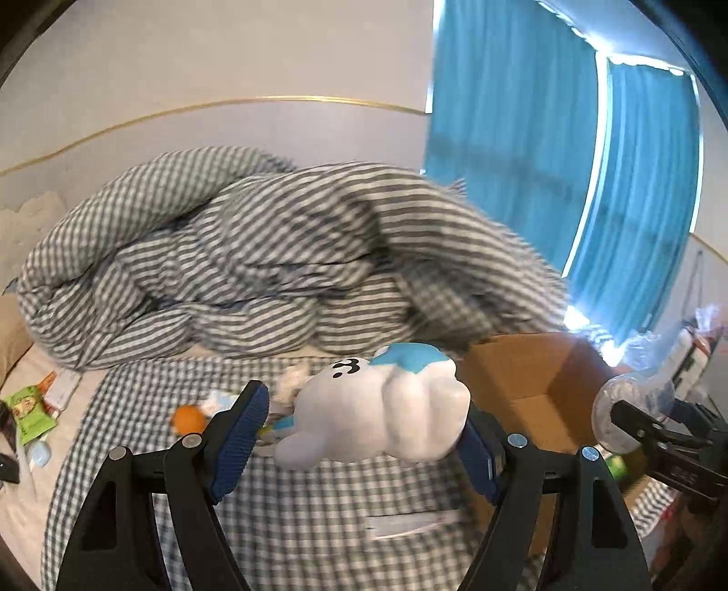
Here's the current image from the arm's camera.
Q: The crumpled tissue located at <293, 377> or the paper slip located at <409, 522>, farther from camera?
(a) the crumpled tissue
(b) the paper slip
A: (a)
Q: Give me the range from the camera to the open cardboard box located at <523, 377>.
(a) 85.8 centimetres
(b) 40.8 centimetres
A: (b)
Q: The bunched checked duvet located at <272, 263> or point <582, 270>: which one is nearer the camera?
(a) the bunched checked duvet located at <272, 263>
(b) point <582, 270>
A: (a)
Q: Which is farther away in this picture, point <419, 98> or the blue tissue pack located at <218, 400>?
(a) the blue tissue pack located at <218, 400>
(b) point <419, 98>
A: (b)
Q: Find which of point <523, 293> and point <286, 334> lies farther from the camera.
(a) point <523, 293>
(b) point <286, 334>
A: (b)
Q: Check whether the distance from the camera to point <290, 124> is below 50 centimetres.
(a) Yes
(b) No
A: (b)
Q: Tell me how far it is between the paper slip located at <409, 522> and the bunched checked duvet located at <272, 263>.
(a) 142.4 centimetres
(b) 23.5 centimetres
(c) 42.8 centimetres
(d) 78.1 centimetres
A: (c)
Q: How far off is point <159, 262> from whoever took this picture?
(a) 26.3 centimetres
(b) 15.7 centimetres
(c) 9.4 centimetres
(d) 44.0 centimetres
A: (d)
